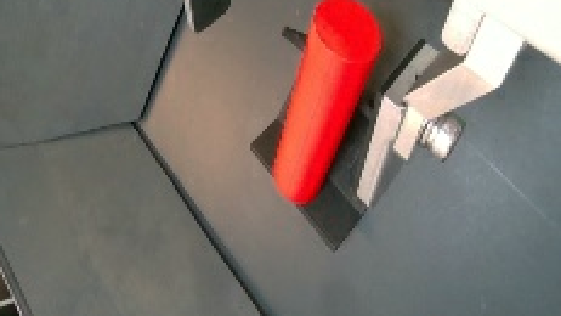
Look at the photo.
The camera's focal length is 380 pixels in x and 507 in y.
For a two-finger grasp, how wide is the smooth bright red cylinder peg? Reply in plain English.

Best guess: 49 millimetres.

